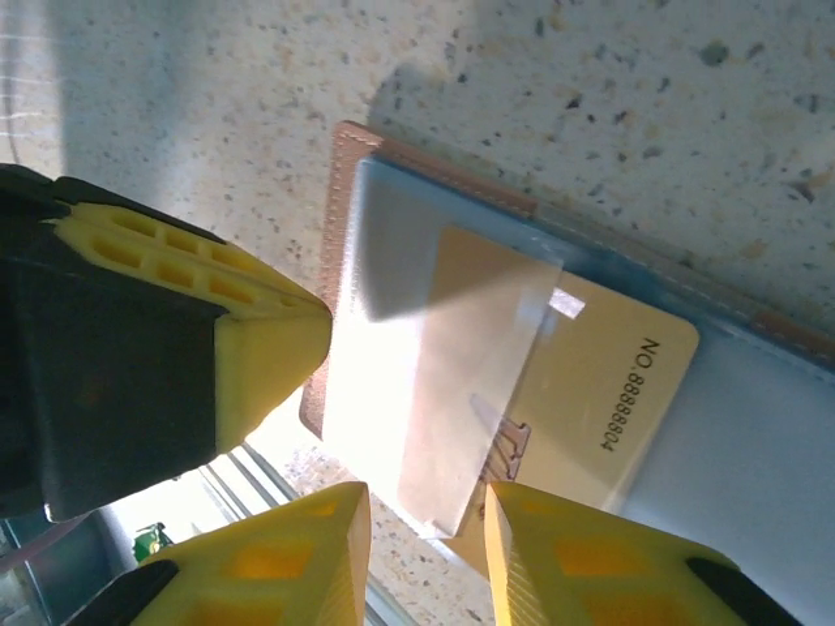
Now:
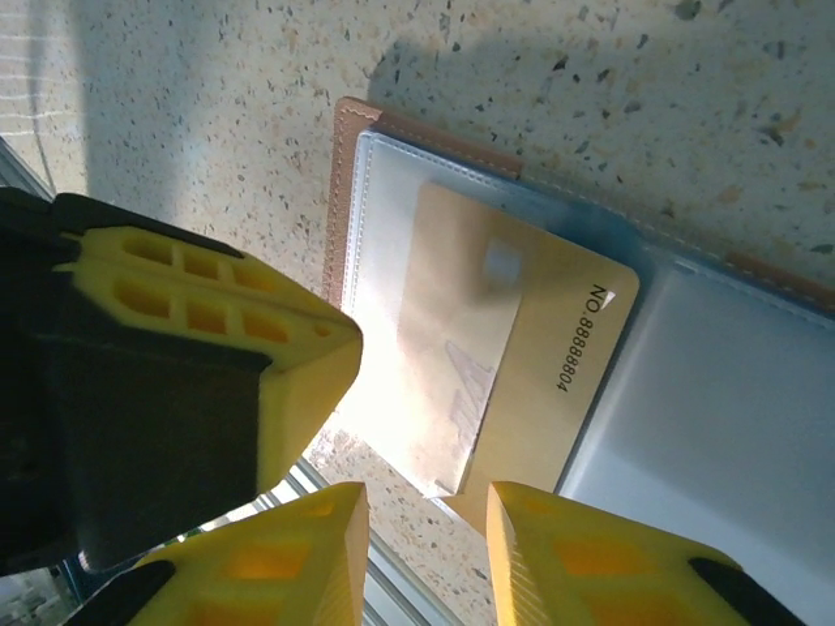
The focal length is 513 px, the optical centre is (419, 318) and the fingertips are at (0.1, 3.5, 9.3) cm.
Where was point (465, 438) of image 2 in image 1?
[466, 481]
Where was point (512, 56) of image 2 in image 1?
[522, 91]
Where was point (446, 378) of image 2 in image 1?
[446, 418]
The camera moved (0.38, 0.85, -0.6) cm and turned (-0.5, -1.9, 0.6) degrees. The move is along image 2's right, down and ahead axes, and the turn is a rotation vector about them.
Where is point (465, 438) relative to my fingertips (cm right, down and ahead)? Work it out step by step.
In image 1: (466, 481)
Lens distortion: small
With the camera's turn undone = (466, 481) rotated by (0.5, 1.9, -0.6) degrees = (485, 476)
Shift in y = 476 - 438 = 38 px
Pixels from centre = 476 - 318 = 158 px
Depth = (focal length × move down - pixels from centre × move ahead) / shift = (513 × 0.85 - 158 × (-0.6)) / 38 = (436.05 - (-94.8)) / 38 = 530.85 / 38 = 14.0 cm
Right of the camera = (x - centre x) × depth / focal length = (465 - 419) × 14.0 / 513 = 1.3 cm
Down from the camera = (y - centre y) × depth / focal length = (438 - 318) × 14.0 / 513 = 3.3 cm
From the fingertips = (right, down, depth) - fingertips = (1.3, 3.3, 14.0) - (0.1, 3.5, 9.3) = (1.2, -0.2, 4.7) cm
Would the fingertips close on that exact spot? no
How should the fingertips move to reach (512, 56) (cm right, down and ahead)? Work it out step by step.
In image 1: (522, 91)
Lens distortion: small
With the camera's turn undone = (522, 91) rotated by (0.5, 1.9, -0.6) degrees = (538, 83)
Shift in y = 83 - 56 = 27 px
Pixels from centre = 83 - 318 = -235 px
Depth = (focal length × move down - pixels from centre × move ahead) / shift = (513 × 0.85 - (-235) × (-0.6)) / 27 = (436.05 - 141) / 27 = 295.05 / 27 = 10.9 cm
Right of the camera = (x - centre x) × depth / focal length = (512 - 419) × 10.9 / 513 = 2.0 cm
Down from the camera = (y - centre y) × depth / focal length = (56 - 318) × 10.9 / 513 = -5.6 cm
From the fingertips = (right, down, depth) - fingertips = (2.0, -5.6, 10.9) - (0.1, 3.5, 9.3) = (1.9, -9.1, 1.6) cm
Would the fingertips close on that exact spot? no
